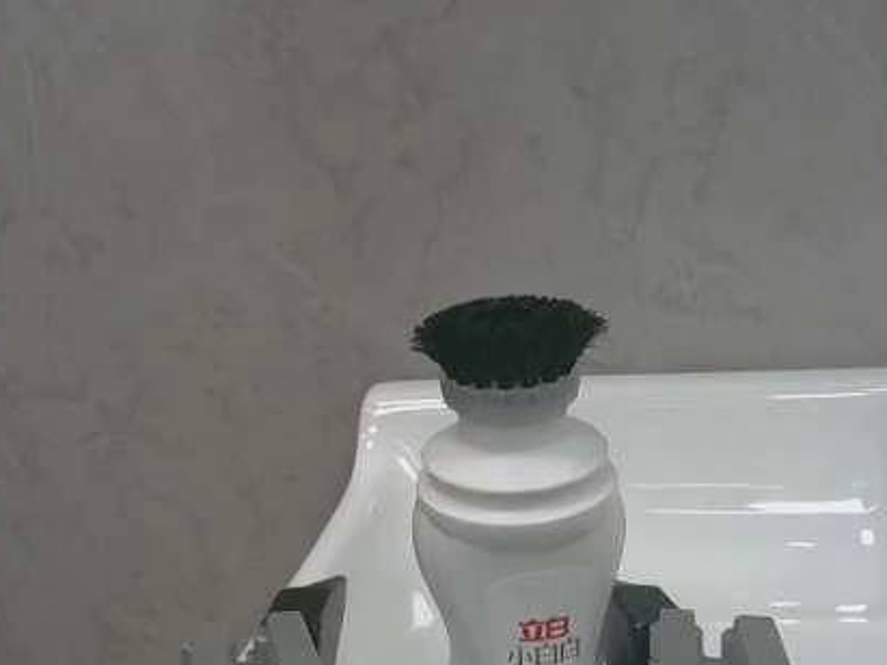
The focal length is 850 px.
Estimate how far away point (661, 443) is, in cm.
34.3
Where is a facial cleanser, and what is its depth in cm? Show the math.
Position in the image: (512, 530)
Edges: (417, 486), (618, 486)
Size in the image = 618 - 417 = 201 px
True size ~ 3.8 cm
Distance = focal length * true size / size in the image = 850 * 3.8 / 201 = 16.1 cm
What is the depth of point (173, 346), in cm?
41.3
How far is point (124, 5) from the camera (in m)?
0.361
